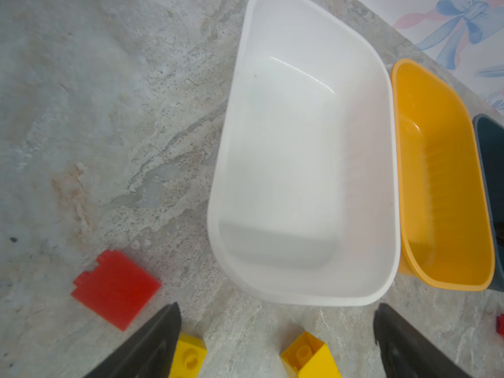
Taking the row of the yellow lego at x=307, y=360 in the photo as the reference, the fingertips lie above it.
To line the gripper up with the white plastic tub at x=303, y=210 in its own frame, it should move 3cm right and 3cm down.
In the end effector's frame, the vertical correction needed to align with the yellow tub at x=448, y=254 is 11cm down.
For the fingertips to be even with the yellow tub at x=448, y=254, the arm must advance 15cm.
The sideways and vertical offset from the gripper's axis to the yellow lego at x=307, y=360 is 3cm right and 10cm down.
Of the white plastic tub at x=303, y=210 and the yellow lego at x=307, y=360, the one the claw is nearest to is the yellow lego.
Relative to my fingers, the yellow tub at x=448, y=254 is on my right.
